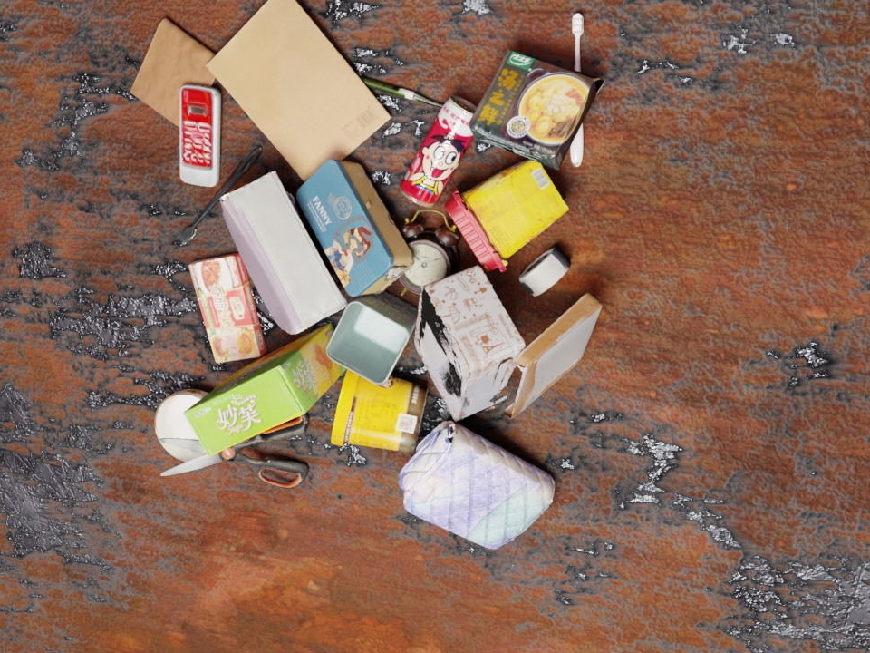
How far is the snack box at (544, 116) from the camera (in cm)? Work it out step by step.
Opposite edges: (556, 65), (511, 151)
Real span ~ 11.3 cm
Span in pixels = sqrt((556 - 511)**2 + (151 - 65)**2) = 97 px
Focal length ~ 830 px
Distance = focal length * real span / span in pixels = 830 * 11.3 / 97 = 96.7 cm
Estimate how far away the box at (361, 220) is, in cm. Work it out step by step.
Opposite edges: (317, 168), (385, 289)
Real span ~ 17.9 cm
Span in pixels = sqrt((385 - 317)**2 + (289 - 168)**2) = 139 px
Distance = focal length * real span / span in pixels = 830 * 17.9 / 139 = 106.9 cm
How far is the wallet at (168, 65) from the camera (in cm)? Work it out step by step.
Opposite edges: (196, 39), (147, 105)
Real span ~ 11.1 cm
Span in pixels = sqrt((196 - 147)**2 + (105 - 39)**2) = 82 px
Distance = focal length * real span / span in pixels = 830 * 11.1 / 82 = 112.4 cm
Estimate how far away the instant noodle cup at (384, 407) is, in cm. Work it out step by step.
Opposite edges: (336, 408), (422, 419)
Real span ~ 11.9 cm
Span in pixels = sqrt((422 - 336)**2 + (419 - 408)**2) = 87 px
Distance = focal length * real span / span in pixels = 830 * 11.9 / 87 = 113.5 cm
